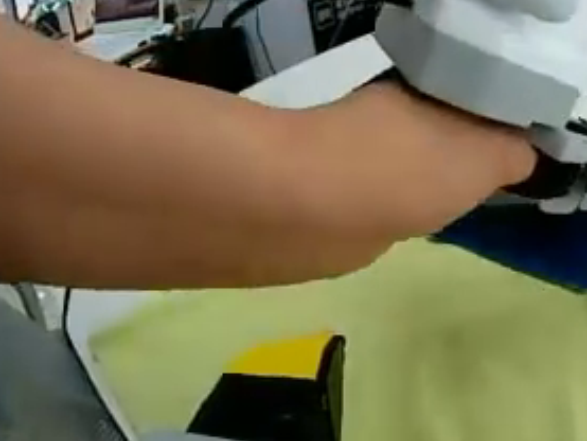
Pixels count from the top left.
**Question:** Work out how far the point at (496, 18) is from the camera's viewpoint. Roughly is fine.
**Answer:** It's roughly 13 cm from the lens.

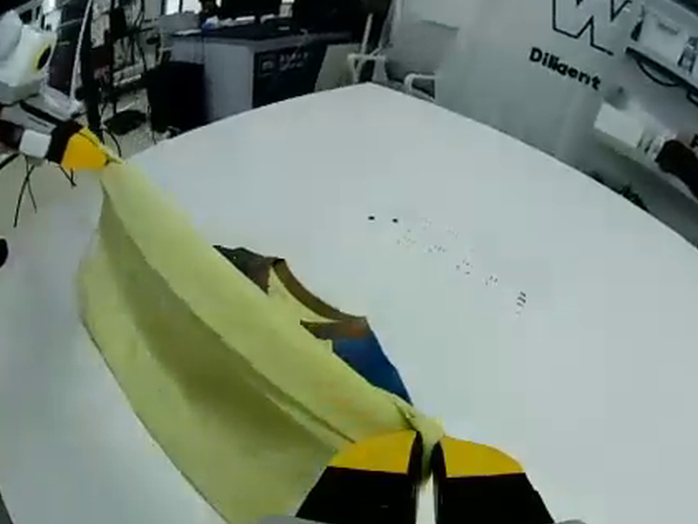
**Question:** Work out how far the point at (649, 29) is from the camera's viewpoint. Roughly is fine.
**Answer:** It's roughly 95 cm from the lens.

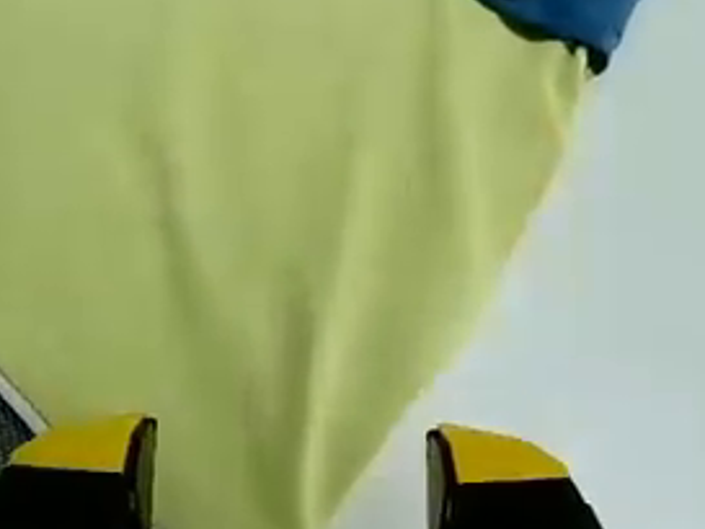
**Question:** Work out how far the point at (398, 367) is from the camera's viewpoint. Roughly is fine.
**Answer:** It's roughly 16 cm from the lens.

